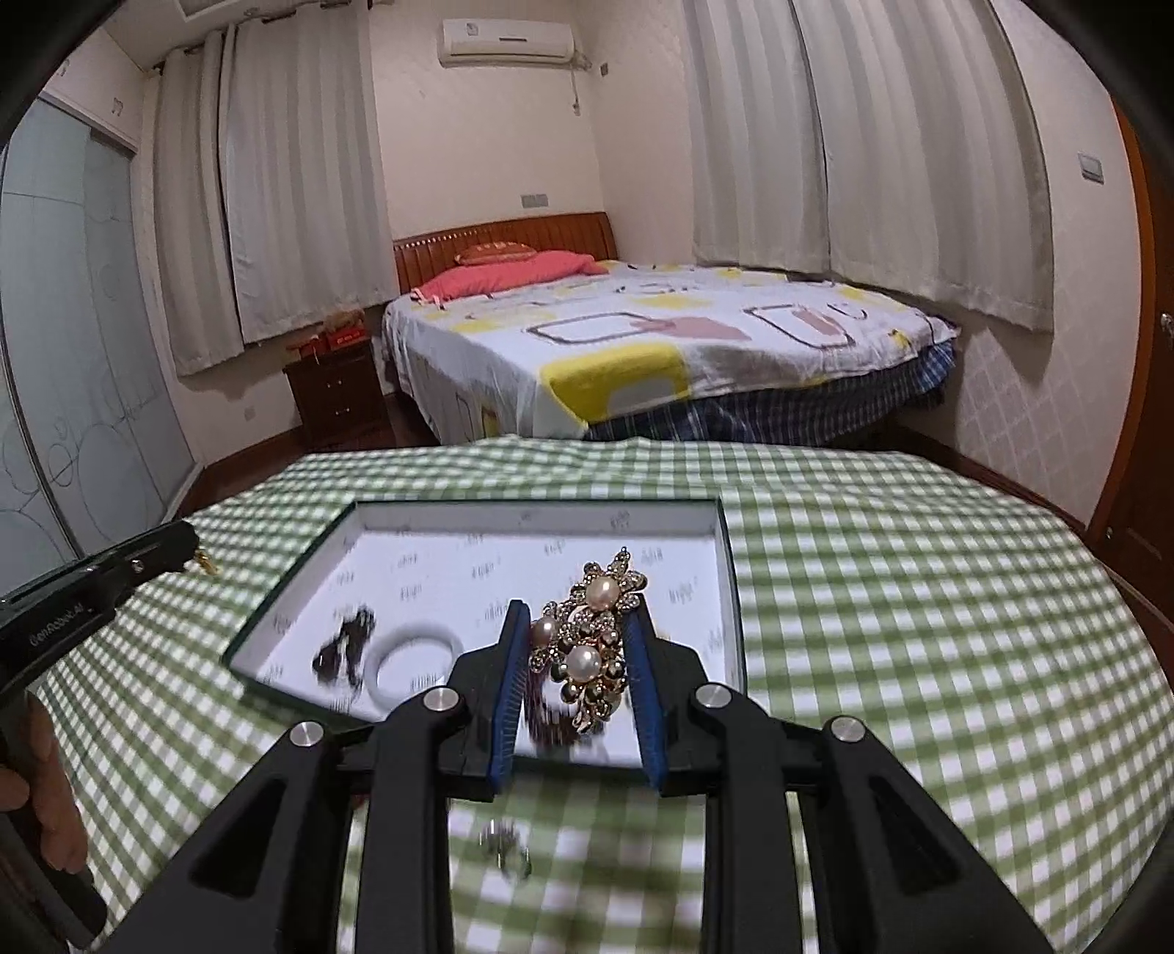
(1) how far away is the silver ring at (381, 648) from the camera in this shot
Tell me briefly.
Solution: I'd say 278 mm.
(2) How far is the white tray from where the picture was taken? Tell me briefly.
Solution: The camera is 353 mm from the white tray.
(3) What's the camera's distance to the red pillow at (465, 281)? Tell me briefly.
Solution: The depth is 1927 mm.
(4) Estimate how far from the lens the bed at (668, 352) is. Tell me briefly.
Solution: About 619 mm from the camera.
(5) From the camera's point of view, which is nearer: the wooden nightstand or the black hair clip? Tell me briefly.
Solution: The black hair clip is in front.
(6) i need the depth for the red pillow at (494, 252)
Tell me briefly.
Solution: I'd say 2044 mm.
